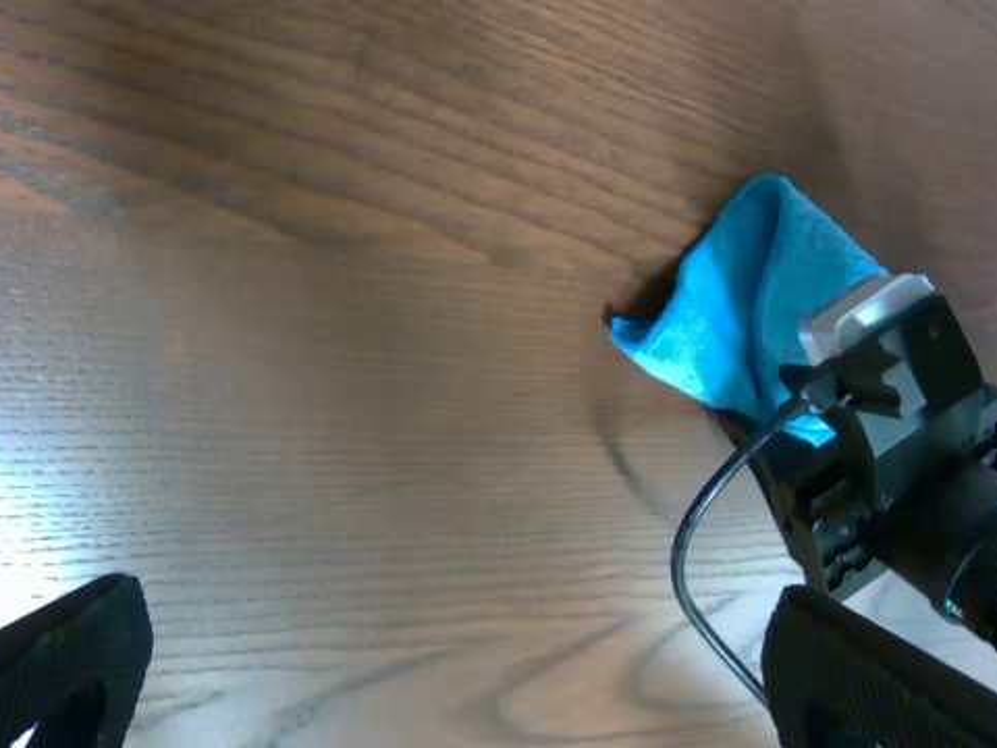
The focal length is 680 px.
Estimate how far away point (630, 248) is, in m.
0.331
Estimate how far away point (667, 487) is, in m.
0.370
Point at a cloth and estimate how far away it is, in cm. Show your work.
Position in the image: (775, 260)
Edge pixels: (676, 385), (833, 221)
Span in the image = √((833 − 676)² + (385 − 221)²) = 227 px
Physical span ≈ 11.7 cm
Distance from the camera = focal length × physical span ÷ span in the image = 680 × 11.7 ÷ 227 = 35.0 cm
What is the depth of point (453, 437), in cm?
30.2
